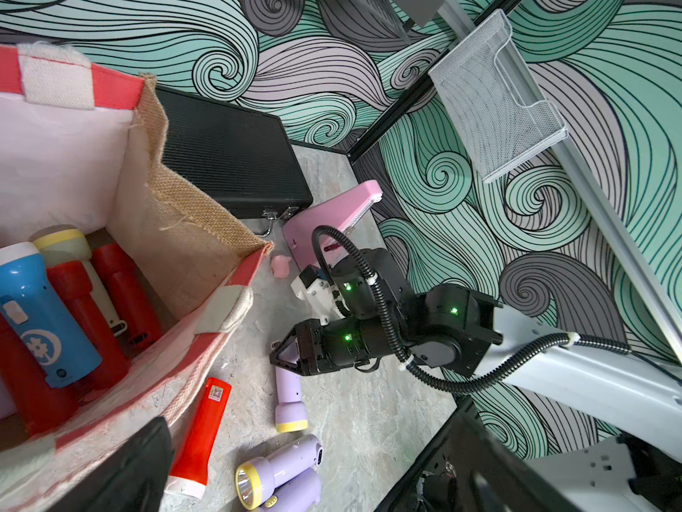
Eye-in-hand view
Looking at the lilac flashlight @ (265, 473), you'd find the gripper off to the right in this shot.
The horizontal direction the lilac flashlight @ (265, 473) must move in the image to reach the red flashlight @ (46, 406) is left.
Gripper direction (vertical, image) to get closer to the lilac flashlight @ (265, 473): down.
